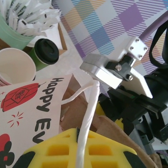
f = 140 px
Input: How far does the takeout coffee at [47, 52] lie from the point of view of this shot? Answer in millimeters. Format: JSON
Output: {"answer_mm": 416}
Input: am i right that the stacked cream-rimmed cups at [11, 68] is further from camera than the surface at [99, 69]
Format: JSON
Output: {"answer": true}
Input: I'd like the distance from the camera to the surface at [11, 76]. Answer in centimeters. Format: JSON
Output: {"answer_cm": 31.2}
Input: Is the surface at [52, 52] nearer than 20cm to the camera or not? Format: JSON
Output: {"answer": false}
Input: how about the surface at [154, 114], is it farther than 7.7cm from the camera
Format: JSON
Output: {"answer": true}
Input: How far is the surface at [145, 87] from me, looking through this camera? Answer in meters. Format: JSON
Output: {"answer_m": 0.157}
